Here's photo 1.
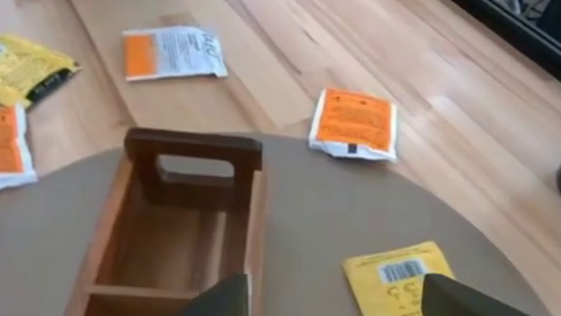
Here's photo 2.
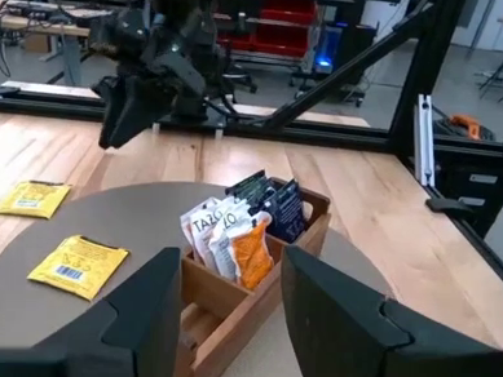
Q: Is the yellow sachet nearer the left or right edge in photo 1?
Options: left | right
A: left
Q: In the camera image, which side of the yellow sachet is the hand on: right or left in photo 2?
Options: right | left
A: right
